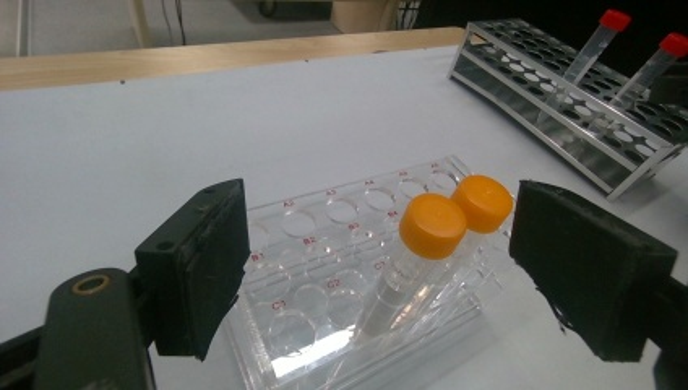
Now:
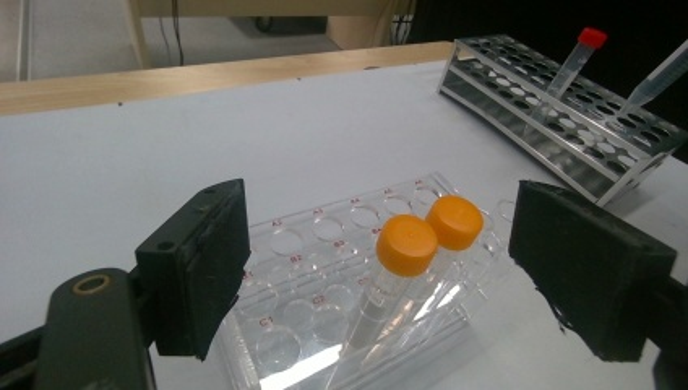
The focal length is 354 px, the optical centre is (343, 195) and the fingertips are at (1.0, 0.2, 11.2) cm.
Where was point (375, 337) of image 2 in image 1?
[390, 324]
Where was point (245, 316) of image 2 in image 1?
[256, 299]
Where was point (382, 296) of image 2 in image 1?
[400, 281]
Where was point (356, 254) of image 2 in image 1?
[371, 237]
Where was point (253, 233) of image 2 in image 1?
[264, 215]
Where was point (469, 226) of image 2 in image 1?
[498, 207]
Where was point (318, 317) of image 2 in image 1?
[332, 302]
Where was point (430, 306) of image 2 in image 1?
[446, 293]
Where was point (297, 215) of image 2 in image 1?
[310, 196]
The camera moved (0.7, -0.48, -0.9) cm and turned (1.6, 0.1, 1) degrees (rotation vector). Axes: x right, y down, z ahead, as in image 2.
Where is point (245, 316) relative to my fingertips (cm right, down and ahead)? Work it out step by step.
Match in image 1: (256, 299)
Lens distortion: small
Corrected for the turn = (256, 299) rotated by (-1.6, -0.1, -1) degrees = (257, 311)
Shift in x = 257 - 245 = 12 px
Pixels from centre = 257 - 343 = -86 px
Depth = (focal length × move right - pixels from centre × move ahead) / shift = (354 × 0.7 - (-86) × (-0.9)) / 12 = (247.8 - 77.4) / 12 = 170.4 / 12 = 14.2 cm
Right of the camera = (x - centre x) × depth / focal length = (245 - 343) × 14.2 / 354 = -3.9 cm
Down from the camera = (y - centre y) × depth / focal length = (316 - 195) × 14.2 / 354 = 4.9 cm
From the fingertips = (right, down, depth) - fingertips = (-3.9, 4.9, 14.2) - (1.0, 0.2, 11.2) = (-4.9, 4.7, 3.0) cm
If I closed now, would that point be between the fingertips? no
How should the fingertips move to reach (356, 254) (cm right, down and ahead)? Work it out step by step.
Match in image 1: (371, 237)
Lens distortion: small
Corrected for the turn = (371, 237) rotated by (-1.6, -0.1, -1) degrees = (371, 247)
Shift in x = 371 - 356 = 15 px
Pixels from centre = 371 - 343 = 28 px
Depth = (focal length × move right - pixels from centre × move ahead) / shift = (354 × 0.7 - 28 × (-0.9)) / 15 = (247.8 - (-25.2)) / 15 = 273 / 15 = 18.2 cm
Right of the camera = (x - centre x) × depth / focal length = (356 - 343) × 18.2 / 354 = 0.7 cm
Down from the camera = (y - centre y) × depth / focal length = (254 - 195) × 18.2 / 354 = 3.0 cm
From the fingertips = (right, down, depth) - fingertips = (0.7, 3.0, 18.2) - (1.0, 0.2, 11.2) = (-0.3, 2.8, 7.0) cm
If I closed now, would that point be between the fingertips? no
